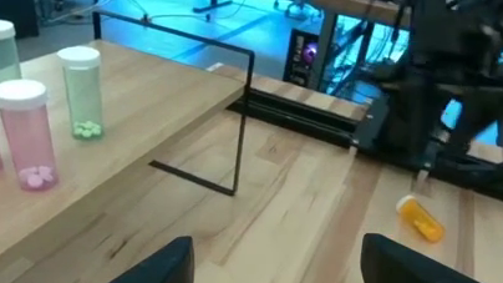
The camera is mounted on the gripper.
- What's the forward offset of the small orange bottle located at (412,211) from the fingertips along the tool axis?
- 35.8 cm
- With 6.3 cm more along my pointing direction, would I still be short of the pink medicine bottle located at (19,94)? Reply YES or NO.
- YES
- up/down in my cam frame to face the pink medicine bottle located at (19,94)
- up
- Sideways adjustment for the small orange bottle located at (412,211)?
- right 20.0 cm
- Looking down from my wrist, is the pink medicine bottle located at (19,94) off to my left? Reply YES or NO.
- YES
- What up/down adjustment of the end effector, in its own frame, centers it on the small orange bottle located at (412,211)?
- down 14.6 cm
